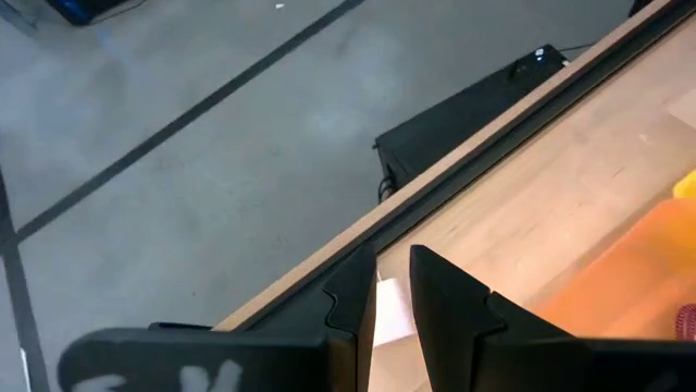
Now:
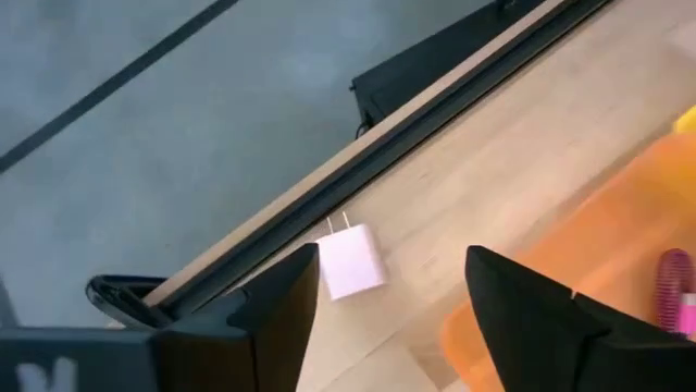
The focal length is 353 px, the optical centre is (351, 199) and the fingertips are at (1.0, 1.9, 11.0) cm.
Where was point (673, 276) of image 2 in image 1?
[692, 328]
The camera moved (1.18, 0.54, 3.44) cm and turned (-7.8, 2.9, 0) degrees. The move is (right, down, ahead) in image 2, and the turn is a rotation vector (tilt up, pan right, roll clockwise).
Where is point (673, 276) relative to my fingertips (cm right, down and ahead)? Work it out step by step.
Same point in image 1: (692, 328)
Lens distortion: small
Corrected for the turn = (692, 328) rotated by (7.8, -2.9, 0) degrees = (647, 271)
Parallax in x = 647 - 673 = -26 px
Pixels from centre = 647 - 351 = 296 px
Depth = (focal length × move right - pixels from centre × move ahead) / parallax = (353 × 1.18 - 296 × 3.44) / (-26) = (416.54 - 1018.24) / (-26) = -601.7 / (-26) = 23.1 cm
Right of the camera ≈ 21.4 cm
Down from the camera ≈ 5.1 cm
Offset = (right, down, depth) - fingertips = (21.4, 5.1, 23.1) - (1.0, 1.9, 11.0) = (20.4, 3.2, 12.1) cm
Would the fingertips close on that exact spot? no
